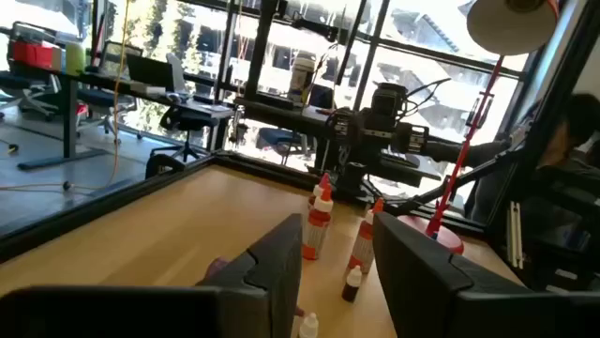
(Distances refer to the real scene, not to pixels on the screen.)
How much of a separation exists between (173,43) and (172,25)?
17.7 centimetres

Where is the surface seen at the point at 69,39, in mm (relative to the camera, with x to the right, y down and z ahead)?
(-2685, -1527, 3463)

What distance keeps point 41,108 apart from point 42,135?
54.3 centimetres

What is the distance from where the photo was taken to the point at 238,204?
0.61 metres

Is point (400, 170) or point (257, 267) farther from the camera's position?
point (400, 170)

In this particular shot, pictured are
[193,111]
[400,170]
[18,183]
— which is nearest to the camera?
[400,170]

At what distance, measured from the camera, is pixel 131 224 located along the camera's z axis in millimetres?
448

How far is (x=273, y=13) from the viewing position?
90.4 cm

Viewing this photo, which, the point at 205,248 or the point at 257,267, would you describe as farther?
the point at 205,248

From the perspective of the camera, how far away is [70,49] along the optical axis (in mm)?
2095

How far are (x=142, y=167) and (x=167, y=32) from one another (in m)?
1.46

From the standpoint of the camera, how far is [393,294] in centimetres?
8.6

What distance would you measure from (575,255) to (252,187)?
31.27 inches

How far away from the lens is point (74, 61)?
212.9 centimetres

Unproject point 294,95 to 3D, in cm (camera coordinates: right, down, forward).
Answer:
(-3.7, -36.3, 143.1)

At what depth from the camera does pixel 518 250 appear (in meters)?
0.66

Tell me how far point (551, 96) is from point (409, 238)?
2.434ft

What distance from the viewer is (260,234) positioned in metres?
0.52

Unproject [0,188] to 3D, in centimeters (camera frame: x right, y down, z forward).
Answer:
(-210.2, 10.9, 209.4)

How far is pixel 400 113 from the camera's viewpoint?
65.1cm

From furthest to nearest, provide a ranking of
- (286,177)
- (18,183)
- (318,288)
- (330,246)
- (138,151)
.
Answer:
(138,151)
(18,183)
(286,177)
(330,246)
(318,288)

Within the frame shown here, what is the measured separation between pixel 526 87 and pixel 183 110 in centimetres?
254.0

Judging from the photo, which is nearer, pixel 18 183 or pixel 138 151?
pixel 18 183
